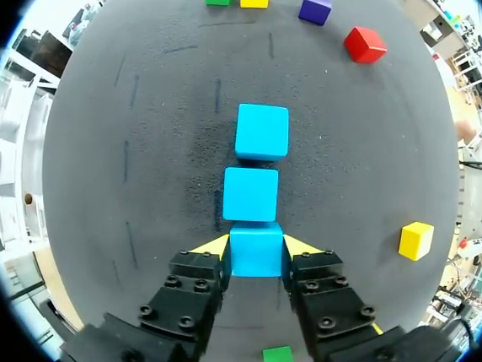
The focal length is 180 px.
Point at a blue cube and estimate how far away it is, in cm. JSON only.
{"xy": [261, 124], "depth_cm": 10.0}
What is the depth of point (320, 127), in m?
0.13
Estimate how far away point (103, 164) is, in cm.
12.2
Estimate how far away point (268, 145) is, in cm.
10.0
